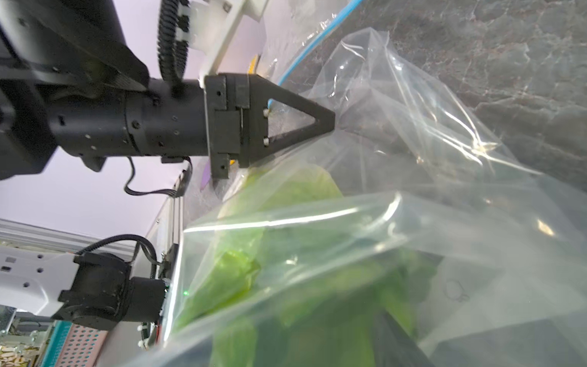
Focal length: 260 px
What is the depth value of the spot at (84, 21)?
Approximately 14 centimetres
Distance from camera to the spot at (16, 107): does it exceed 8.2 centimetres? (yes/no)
Yes
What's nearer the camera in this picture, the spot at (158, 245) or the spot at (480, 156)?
The spot at (480, 156)
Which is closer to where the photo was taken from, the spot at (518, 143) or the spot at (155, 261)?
The spot at (518, 143)
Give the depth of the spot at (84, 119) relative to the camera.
Approximately 17 centimetres
